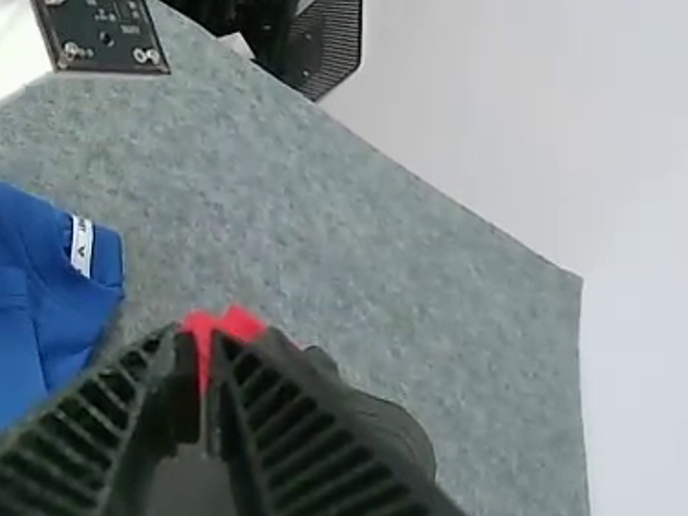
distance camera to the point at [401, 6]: 134.7 centimeters
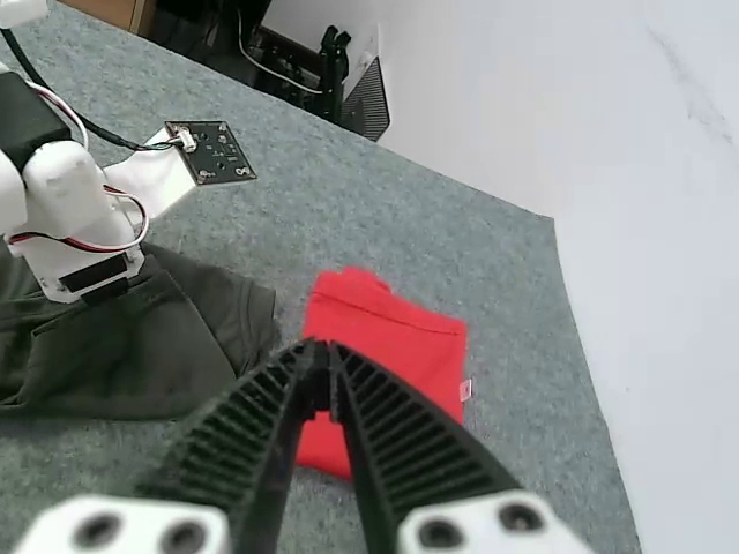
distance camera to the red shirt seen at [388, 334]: 45.3 centimeters
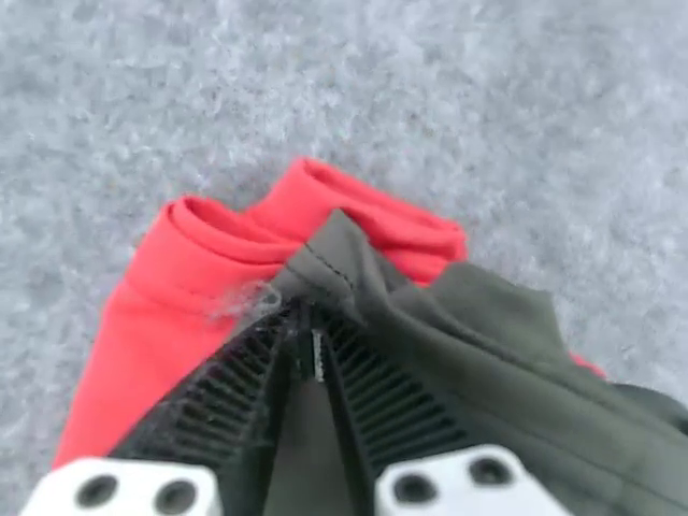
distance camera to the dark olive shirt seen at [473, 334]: 13.9 centimeters
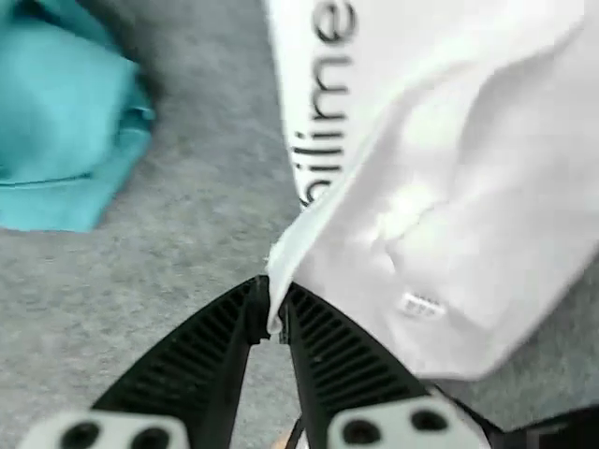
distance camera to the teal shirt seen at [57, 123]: 14.7 centimeters
